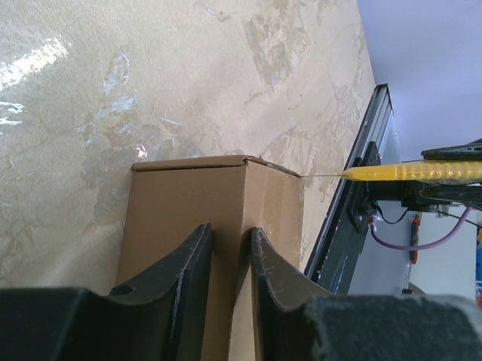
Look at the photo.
Input: Sideways, where's the box located at (239,193) compared to the fingertips (millimeters)?
Output: 5 mm to the right.
Input: Measured only along the gripper's pointing direction, how far away from the fingertips is the box located at (239,193) (millimeters)?
Output: 10 mm.
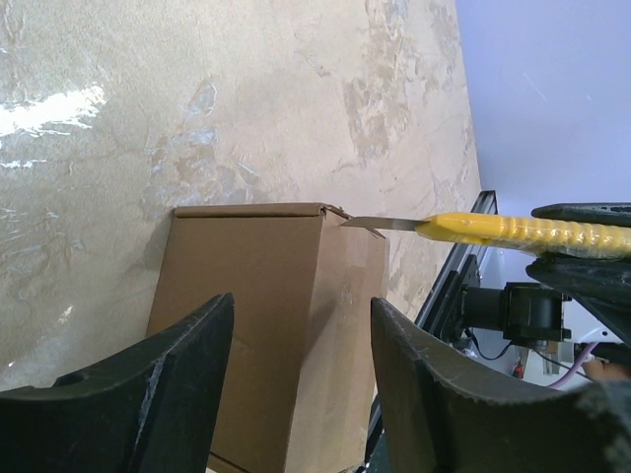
Input: Sideways, where's the box located at (303,276) compared to the fingertips (millimeters)?
Output: 1 mm to the right.
Input: Measured only along the gripper's pointing direction, how far away from the fingertips is the yellow utility knife located at (533,236) (millimeters)?
Output: 6 mm.
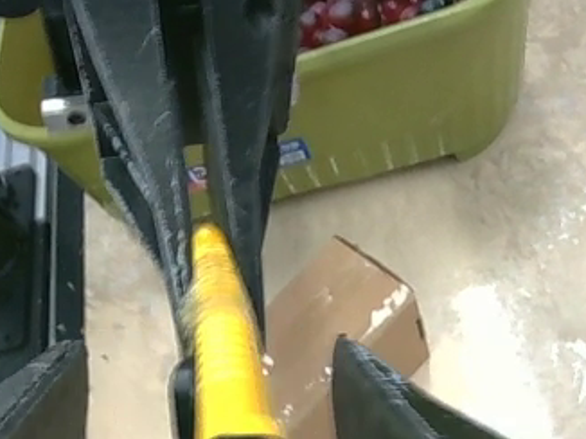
Input: Sideways, where's the box located at (346,295) compared to the fingertips (millimeters)?
Output: 76 mm to the right.
Input: Measured only along the gripper's pointing direction, how far away from the fingertips is the box located at (346,295) (millimeters)?
Output: 163 mm.
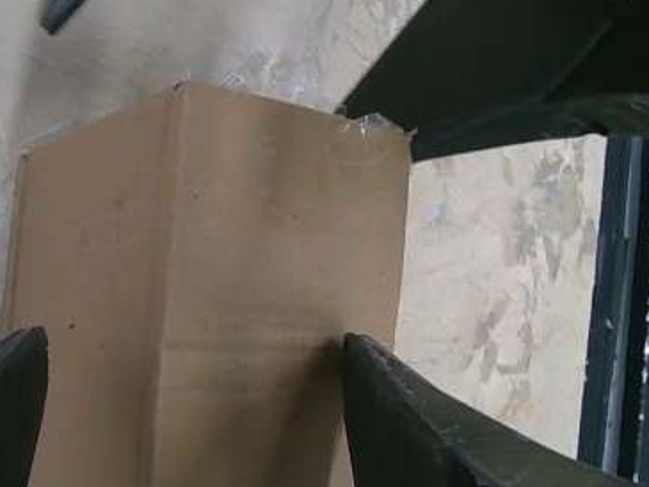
Input: Sideways, where's the box located at (208,233) compared to the fingertips (millimeters)?
Output: 4 mm to the right.
Input: Measured only along the gripper's pointing direction, how far away from the fingertips is the box located at (208,233) (millimeters)?
Output: 8 mm.
